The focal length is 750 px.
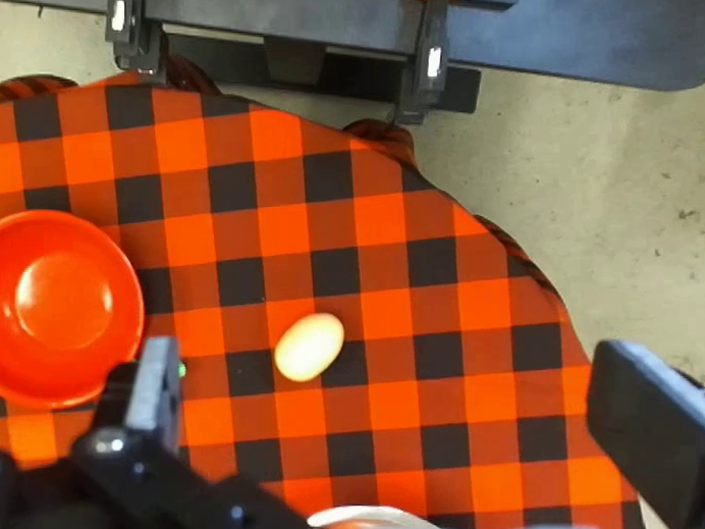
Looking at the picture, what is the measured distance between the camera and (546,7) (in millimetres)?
535

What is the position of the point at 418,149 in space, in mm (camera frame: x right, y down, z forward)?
(112, -204, 1362)

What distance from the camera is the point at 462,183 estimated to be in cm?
137.3

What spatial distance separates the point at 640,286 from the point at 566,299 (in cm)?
12.5

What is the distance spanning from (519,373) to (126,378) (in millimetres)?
561

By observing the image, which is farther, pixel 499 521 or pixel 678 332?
pixel 678 332

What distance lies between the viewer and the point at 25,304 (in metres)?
0.634

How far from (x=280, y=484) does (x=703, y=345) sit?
1014 mm

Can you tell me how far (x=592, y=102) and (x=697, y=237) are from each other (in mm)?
298

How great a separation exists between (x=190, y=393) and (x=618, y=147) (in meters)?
0.989

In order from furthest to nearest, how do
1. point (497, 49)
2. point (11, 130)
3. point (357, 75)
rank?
point (357, 75), point (11, 130), point (497, 49)

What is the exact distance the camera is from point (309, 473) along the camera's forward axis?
664 millimetres

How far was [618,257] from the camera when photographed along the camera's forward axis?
55.00 inches

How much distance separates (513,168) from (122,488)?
1324 millimetres

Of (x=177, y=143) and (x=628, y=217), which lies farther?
(x=628, y=217)

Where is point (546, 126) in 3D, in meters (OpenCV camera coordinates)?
(0.330, -0.238, 1.369)

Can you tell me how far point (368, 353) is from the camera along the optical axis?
0.657 meters

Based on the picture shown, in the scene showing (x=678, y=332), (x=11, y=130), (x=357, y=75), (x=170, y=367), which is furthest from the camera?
(x=678, y=332)

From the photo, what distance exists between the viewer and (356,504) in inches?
26.29

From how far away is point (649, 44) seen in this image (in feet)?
1.770

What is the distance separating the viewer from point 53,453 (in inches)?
25.84

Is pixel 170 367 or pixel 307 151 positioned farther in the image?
pixel 307 151

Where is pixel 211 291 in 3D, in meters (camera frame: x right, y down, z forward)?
(-0.124, 0.023, 0.647)
